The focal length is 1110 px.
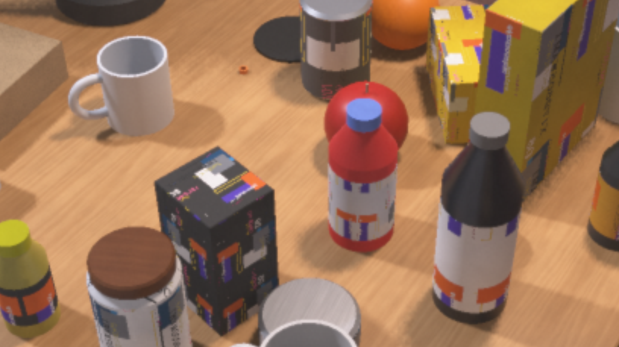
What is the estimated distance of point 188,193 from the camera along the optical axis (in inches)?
34.63

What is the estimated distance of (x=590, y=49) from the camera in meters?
1.02

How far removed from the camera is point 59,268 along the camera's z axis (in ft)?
3.28

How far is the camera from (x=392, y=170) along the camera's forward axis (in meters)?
0.96

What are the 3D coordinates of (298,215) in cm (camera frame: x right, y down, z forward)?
(-1.1, 4.0, 104.5)

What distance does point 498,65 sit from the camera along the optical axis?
3.140ft

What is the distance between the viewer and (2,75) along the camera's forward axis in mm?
1132

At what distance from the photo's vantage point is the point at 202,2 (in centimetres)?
131.5

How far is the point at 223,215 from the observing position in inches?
33.85

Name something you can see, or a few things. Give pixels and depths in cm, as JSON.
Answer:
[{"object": "can", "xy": [334, 37], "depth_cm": 111.1}]
